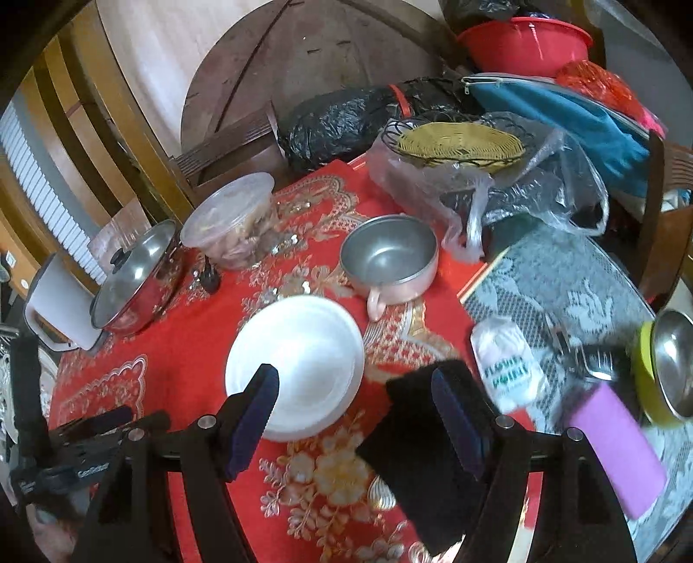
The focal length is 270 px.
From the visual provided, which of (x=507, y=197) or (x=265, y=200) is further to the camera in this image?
(x=265, y=200)

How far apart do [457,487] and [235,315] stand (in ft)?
1.040

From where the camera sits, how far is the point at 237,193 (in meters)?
0.364

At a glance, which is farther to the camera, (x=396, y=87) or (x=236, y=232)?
(x=396, y=87)

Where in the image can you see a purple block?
[615, 451]

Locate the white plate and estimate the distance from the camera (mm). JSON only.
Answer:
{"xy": [299, 364], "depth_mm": 252}

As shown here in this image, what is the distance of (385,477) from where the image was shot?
0.575ft

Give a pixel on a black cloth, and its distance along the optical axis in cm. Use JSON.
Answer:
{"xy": [416, 442], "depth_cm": 18.4}

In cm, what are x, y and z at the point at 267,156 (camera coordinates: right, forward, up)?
(-28.2, 76.4, 46.4)

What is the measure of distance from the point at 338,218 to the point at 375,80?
0.770 meters

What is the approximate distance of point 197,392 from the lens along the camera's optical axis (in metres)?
0.271

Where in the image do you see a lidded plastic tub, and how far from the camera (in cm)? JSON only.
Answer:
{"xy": [230, 220], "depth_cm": 31.1}

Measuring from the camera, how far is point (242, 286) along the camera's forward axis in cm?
36.0

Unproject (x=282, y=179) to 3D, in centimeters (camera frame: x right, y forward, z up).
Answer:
(-23.7, 81.5, 39.5)

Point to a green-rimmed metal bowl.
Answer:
(667, 368)

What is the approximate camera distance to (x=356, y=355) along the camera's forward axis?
0.198 metres

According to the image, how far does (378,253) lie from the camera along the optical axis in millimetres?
307

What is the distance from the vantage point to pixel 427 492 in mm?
156

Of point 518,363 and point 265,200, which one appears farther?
point 265,200

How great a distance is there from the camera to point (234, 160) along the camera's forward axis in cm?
75.7

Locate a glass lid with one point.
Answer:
(134, 276)

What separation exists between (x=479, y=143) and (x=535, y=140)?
0.301 ft

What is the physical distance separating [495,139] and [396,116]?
1.130 feet
